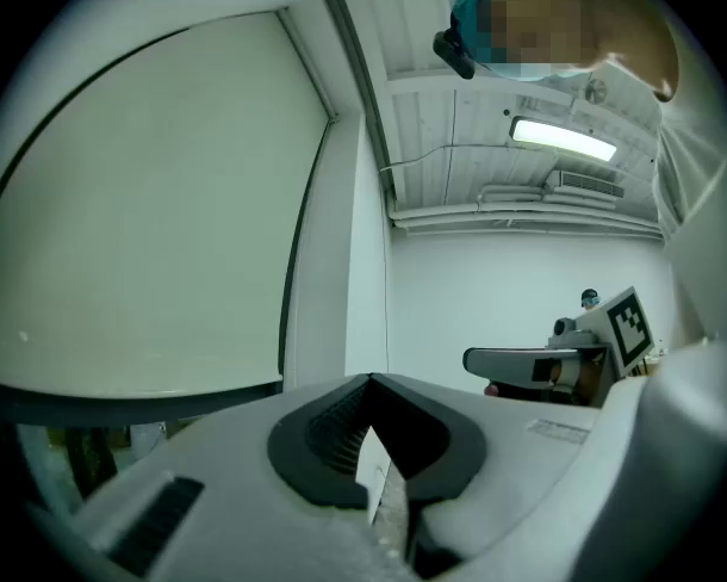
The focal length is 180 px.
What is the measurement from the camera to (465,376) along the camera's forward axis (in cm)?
160.0

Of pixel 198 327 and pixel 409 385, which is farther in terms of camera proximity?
pixel 198 327

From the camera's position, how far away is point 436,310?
1846 mm

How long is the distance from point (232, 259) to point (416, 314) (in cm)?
178.5

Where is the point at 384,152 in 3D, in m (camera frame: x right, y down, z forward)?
(0.188, -1.241, 1.362)

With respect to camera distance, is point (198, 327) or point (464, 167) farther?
point (464, 167)

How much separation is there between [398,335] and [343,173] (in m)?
1.610

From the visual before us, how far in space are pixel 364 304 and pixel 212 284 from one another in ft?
1.703

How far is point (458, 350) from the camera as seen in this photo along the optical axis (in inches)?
66.71

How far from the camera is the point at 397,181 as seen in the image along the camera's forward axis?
151.1 cm

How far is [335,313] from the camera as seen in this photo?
1.816 feet

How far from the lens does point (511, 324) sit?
5.185 feet

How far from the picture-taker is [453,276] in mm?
1886

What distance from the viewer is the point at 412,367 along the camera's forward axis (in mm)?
1767

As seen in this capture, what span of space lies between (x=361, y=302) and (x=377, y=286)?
13.20 inches

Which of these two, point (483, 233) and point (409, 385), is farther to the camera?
point (483, 233)

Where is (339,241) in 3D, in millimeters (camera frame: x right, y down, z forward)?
(-86, -176, 619)
